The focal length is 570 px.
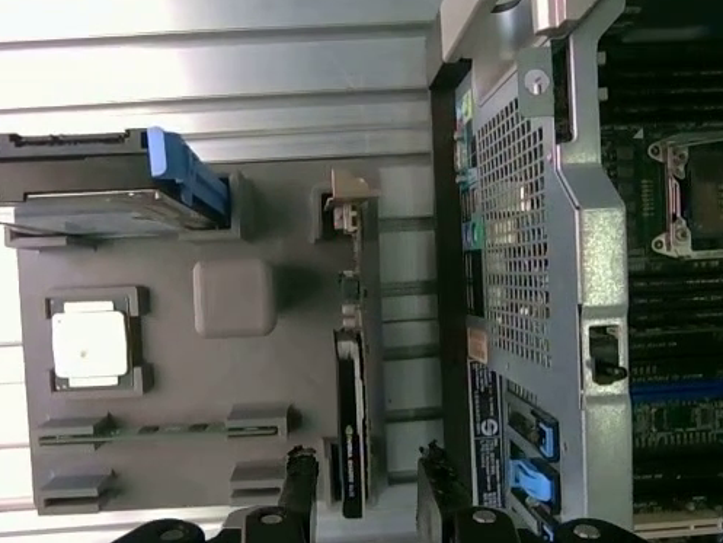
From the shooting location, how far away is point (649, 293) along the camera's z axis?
34.5 cm

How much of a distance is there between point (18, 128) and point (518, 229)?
30.2 cm

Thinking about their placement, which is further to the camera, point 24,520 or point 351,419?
point 24,520

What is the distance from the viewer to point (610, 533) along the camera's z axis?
0.099m

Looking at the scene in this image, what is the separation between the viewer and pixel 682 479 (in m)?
0.348

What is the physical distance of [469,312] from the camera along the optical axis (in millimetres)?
332

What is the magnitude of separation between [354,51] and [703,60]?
0.207m

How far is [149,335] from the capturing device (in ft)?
1.119

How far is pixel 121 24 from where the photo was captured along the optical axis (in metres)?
0.349

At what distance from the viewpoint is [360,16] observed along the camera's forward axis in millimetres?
356

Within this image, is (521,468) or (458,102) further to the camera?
(458,102)

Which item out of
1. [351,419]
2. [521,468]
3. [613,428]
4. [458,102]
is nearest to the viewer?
[613,428]

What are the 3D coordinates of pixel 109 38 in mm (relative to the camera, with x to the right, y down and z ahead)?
(-153, -142, 349)

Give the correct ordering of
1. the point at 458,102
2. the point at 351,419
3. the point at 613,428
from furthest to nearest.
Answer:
the point at 458,102 > the point at 351,419 > the point at 613,428

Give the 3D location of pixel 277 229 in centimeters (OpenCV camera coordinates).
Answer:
(-5.2, -2.6, 35.0)

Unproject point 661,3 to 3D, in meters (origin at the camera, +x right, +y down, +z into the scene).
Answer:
(0.151, -0.135, 0.298)

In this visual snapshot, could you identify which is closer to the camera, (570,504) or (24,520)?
(570,504)

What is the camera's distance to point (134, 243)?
339 millimetres

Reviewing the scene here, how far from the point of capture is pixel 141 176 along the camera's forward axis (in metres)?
0.194

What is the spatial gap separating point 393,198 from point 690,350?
202 millimetres

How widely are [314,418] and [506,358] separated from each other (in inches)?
5.38

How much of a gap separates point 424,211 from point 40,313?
0.241 m

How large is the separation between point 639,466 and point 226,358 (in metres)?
0.261
